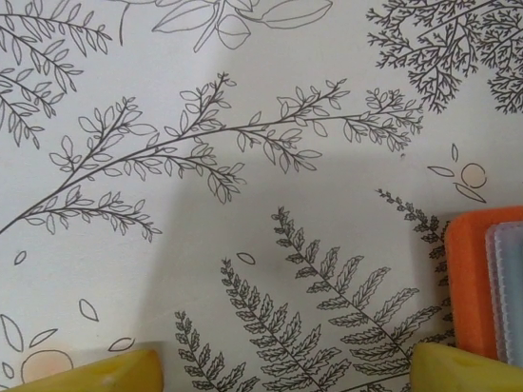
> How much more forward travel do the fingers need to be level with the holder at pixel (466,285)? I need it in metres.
0.006 m
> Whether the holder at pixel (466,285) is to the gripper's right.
yes
